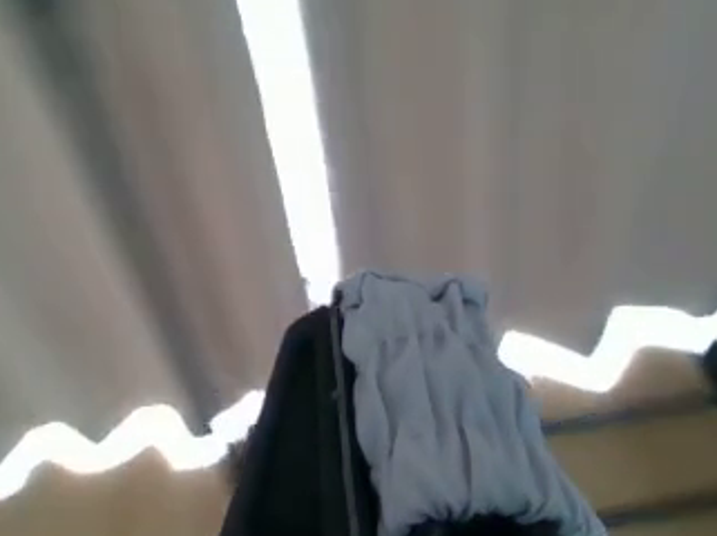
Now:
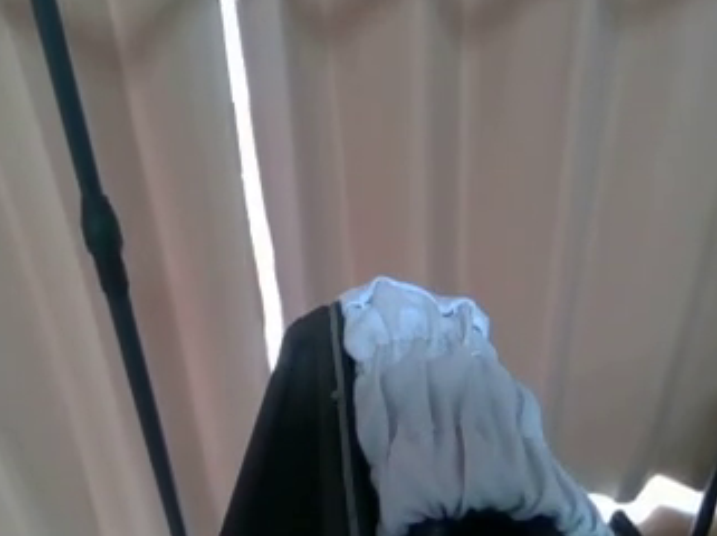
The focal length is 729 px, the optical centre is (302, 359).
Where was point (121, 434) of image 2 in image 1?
[122, 254]
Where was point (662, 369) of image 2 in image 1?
out of view
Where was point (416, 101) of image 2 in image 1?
out of view
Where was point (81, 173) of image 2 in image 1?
out of view
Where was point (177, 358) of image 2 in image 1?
[180, 159]
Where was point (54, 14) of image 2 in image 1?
out of view
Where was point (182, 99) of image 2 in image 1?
out of view
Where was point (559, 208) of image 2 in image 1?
out of view
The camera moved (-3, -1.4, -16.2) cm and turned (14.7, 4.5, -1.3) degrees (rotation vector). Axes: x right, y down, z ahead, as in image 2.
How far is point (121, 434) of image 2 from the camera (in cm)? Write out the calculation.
Match in image 1: (122, 254)
Lens distortion: small
Without the rotation = (122, 254) rotated by (-14.7, -4.5, 1.3) degrees = (61, 437)
Parallax in x = 61 − 121 = -60 px
Pixels from centre = 61 − 302 = -241 px
Depth = (focal length × move right − pixels from centre × move ahead) ÷ parallax = (729 × (-3) − (-241) × (-16.2)) ÷ (-60) = (-2187 − 3904.2) ÷ (-60) = -6091.2 ÷ (-60) = 101.5 cm
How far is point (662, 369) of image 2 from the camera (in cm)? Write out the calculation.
Match in image 1: out of view, so can't triangulate
Depth ≈ 115.5 cm
